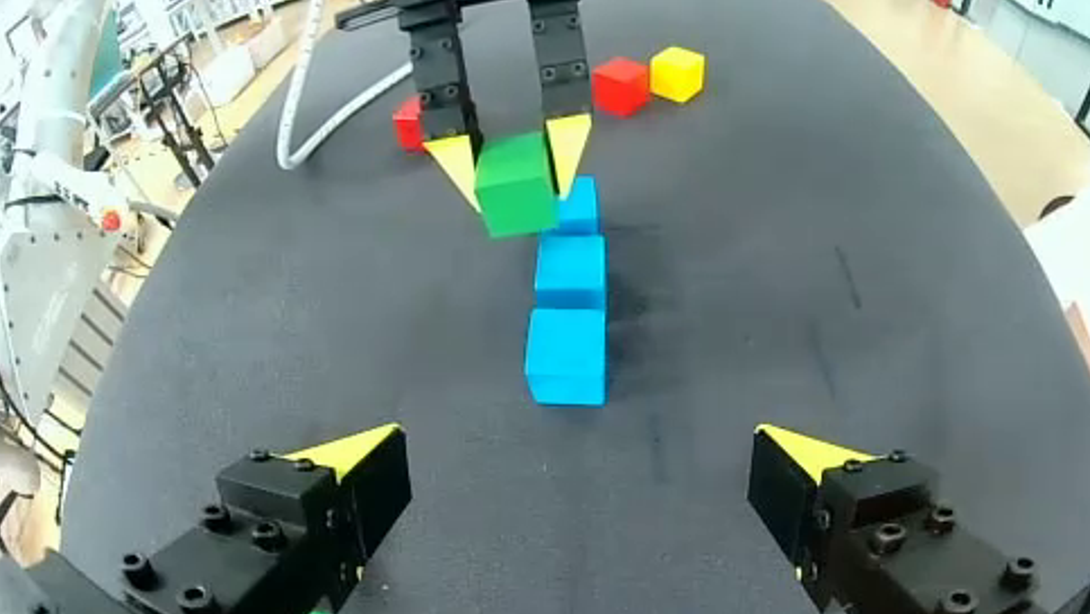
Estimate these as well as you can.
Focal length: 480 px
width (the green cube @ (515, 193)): 3.1 cm
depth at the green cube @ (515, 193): 18.6 cm
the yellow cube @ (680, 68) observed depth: 32.6 cm
